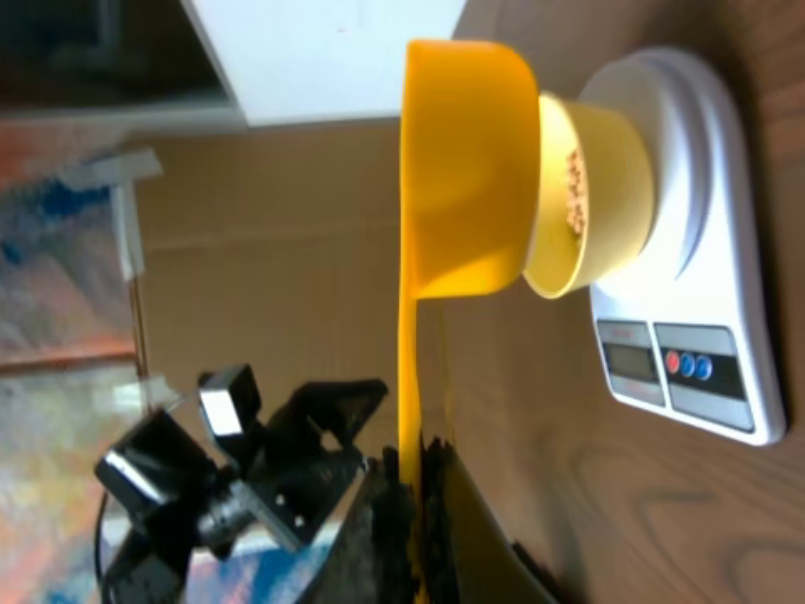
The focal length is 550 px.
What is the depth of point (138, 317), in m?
1.05
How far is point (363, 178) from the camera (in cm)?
110.3
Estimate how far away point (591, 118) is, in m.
0.28
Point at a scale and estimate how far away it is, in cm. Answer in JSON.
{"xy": [686, 358], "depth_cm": 30.7}
